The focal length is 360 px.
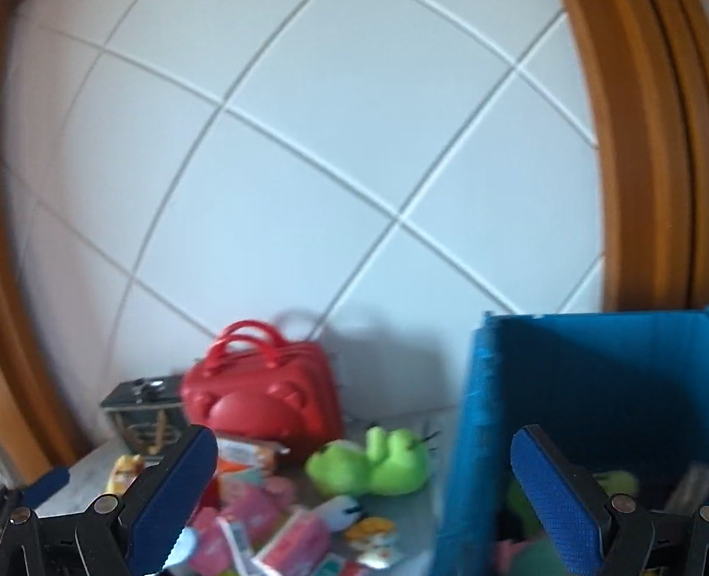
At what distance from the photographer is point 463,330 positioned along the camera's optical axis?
720mm

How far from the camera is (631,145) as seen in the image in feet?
1.625

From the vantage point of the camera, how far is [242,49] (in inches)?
22.72

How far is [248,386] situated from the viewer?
1.934 ft

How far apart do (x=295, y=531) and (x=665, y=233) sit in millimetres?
852

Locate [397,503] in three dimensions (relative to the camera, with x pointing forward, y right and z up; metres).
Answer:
(0.518, 0.071, -0.359)

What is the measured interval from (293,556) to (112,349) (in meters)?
0.687

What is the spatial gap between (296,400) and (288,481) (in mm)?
148

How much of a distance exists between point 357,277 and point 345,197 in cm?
15.5

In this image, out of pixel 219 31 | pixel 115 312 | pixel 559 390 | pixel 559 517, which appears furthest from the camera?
pixel 115 312

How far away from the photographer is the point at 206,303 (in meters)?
0.714

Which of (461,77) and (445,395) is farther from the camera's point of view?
(445,395)

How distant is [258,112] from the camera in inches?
24.16

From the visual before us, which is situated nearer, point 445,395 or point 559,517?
point 559,517

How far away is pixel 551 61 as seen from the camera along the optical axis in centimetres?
55.9

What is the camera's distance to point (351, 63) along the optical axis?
0.587m

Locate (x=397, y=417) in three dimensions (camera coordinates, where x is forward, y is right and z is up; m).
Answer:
(0.768, 0.097, -0.291)

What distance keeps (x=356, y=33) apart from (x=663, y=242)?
2.416 ft

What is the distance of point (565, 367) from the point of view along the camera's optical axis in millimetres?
459

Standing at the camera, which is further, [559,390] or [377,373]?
[377,373]

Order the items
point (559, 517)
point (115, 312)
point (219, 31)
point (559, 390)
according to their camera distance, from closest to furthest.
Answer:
point (559, 517) → point (559, 390) → point (219, 31) → point (115, 312)

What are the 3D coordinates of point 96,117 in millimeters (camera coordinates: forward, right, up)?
(601, -596, 413)

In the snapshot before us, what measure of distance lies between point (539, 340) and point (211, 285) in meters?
0.619
